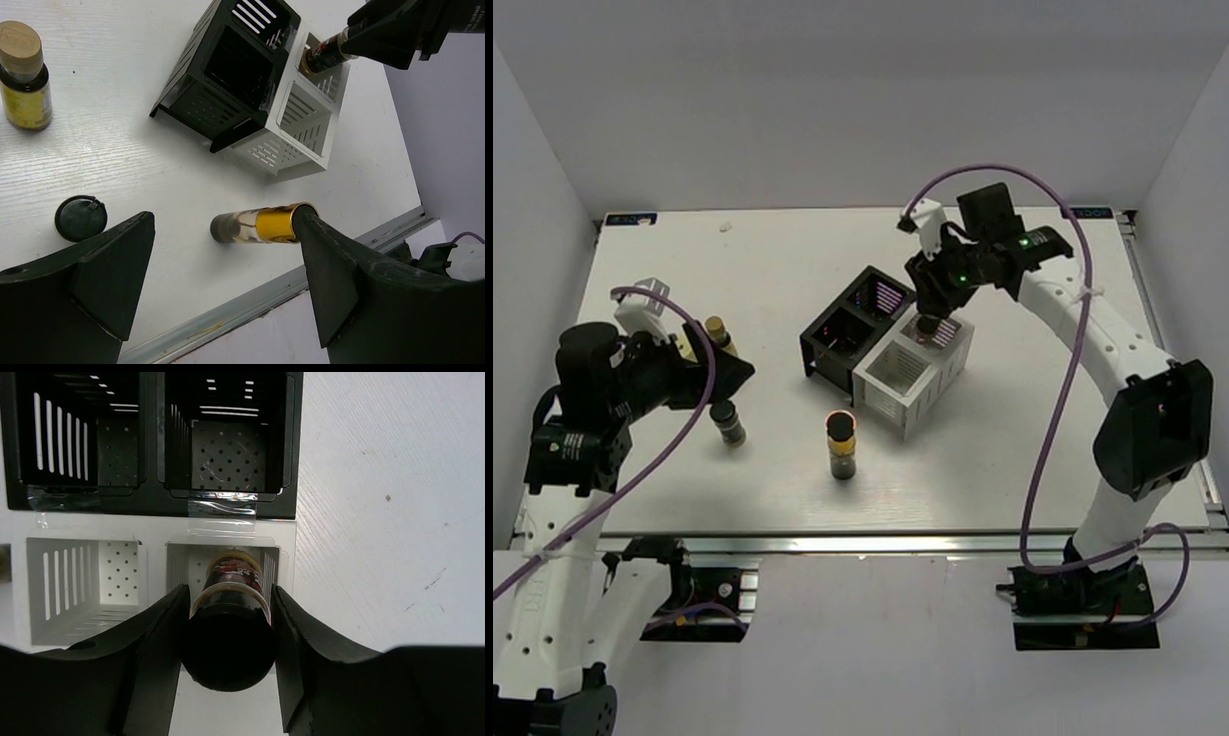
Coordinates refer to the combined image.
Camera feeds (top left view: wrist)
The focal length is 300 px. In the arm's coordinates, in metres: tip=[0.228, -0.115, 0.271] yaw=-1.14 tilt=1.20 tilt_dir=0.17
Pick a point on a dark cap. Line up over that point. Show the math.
Dark cap: at (78, 217)
Spot straight below the gripper: (116, 239)
Gap right in the picture ~ -0.053 m
Gap up in the picture ~ 0.012 m
Picture right, in the arm's axes = (cos(yaw), sin(yaw)) = (cos(-1.14), sin(-1.14)) = (0.418, -0.909)
Picture up, in the arm's axes = (-sin(yaw), cos(yaw)) = (0.909, 0.418)
Move = gap right * picture right + gap up * picture up = -0.053 * (0.418, -0.909) + 0.012 * (0.909, 0.418) = (-0.011, 0.053) m
Target = tip + move = (0.228, -0.115) + (-0.011, 0.053) = (0.217, -0.062) m
Length of the move = sqrt((-0.011)**2 + 0.053**2) = 0.054 m
Lined up before moving (within 0.02 m)? 0.054 >= 0.02, so no
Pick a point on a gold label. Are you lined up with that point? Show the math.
Gold label: at (265, 225)
Spot straight below the gripper: (116, 239)
Gap right in the picture ~ 0.127 m
Gap up in the picture ~ 0.015 m
Picture right, in the arm's axes = (cos(yaw), sin(yaw)) = (cos(-1.14), sin(-1.14)) = (0.418, -0.909)
Picture up, in the arm's axes = (-sin(yaw), cos(yaw)) = (0.909, 0.418)
Move = gap right * picture right + gap up * picture up = 0.127 * (0.418, -0.909) + 0.015 * (0.909, 0.418) = (0.067, -0.109) m
Target = tip + move = (0.228, -0.115) + (0.067, -0.109) = (0.295, -0.224) m
Length of the move = sqrt(0.067**2 + (-0.109)**2) = 0.128 m
Lined up (within 0.02 m)? 0.128 >= 0.02, so no
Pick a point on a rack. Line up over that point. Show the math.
Rack: at (189, 99)
Spot straight below the gripper: (116, 239)
Gap right in the picture ~ 0.048 m
Gap up in the picture ~ 0.163 m
Picture right, in the arm's axes = (cos(yaw), sin(yaw)) = (cos(-1.14), sin(-1.14)) = (0.418, -0.909)
Picture up, in the arm's axes = (-sin(yaw), cos(yaw)) = (0.909, 0.418)
Move = gap right * picture right + gap up * picture up = 0.048 * (0.418, -0.909) + 0.163 * (0.909, 0.418) = (0.168, 0.025) m
Target = tip + move = (0.228, -0.115) + (0.168, 0.025) = (0.396, -0.090) m
Length of the move = sqrt(0.168**2 + 0.025**2) = 0.170 m
Lined up before moving (within 0.02 m)? 0.170 >= 0.02, so no
